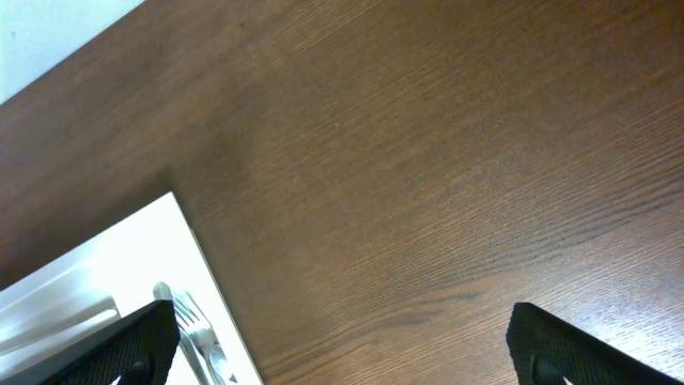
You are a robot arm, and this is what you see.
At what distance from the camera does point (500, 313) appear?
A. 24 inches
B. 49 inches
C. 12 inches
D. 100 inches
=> C.
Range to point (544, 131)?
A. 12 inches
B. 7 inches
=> A.
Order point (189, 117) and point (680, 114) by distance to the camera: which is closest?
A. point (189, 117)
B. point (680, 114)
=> B.
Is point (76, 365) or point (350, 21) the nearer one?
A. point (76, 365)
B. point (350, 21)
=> A.
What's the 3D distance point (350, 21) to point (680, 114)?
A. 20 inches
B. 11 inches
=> B.
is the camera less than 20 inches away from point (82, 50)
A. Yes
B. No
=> A.
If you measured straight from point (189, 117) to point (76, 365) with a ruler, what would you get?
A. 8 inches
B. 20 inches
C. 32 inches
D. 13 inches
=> D.
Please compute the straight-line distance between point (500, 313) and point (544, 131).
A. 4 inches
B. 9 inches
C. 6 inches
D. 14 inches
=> C.
